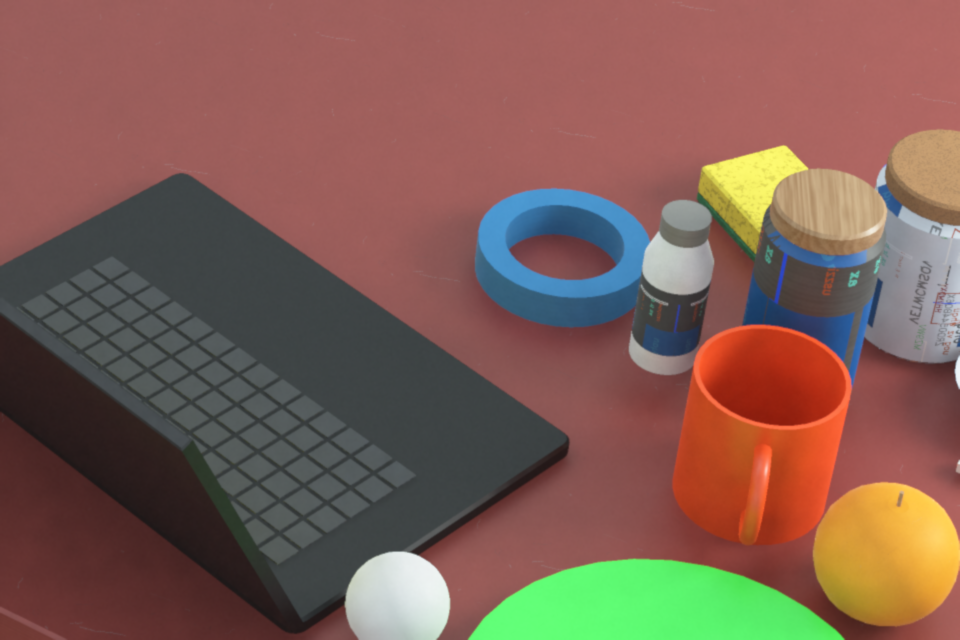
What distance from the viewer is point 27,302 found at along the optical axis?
1881 millimetres

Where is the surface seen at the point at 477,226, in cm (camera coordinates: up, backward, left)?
(6.0, -200.2, 0.2)

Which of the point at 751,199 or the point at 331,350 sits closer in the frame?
the point at 331,350

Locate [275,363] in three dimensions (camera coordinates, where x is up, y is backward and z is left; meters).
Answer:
(-0.026, -1.861, 0.123)

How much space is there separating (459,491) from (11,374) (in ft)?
0.88

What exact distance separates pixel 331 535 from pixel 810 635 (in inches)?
10.80

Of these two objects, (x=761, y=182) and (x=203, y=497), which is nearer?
(x=203, y=497)

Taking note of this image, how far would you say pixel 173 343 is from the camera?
186.5cm

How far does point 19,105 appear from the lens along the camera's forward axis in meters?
2.05

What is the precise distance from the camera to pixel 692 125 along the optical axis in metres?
2.11

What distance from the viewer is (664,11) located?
2.21 metres

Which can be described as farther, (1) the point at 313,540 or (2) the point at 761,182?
(2) the point at 761,182

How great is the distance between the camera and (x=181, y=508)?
164.7cm

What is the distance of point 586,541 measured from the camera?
178.6 centimetres

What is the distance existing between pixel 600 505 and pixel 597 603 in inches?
3.67

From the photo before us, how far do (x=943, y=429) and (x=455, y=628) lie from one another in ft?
1.17

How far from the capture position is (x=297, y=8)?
7.125ft
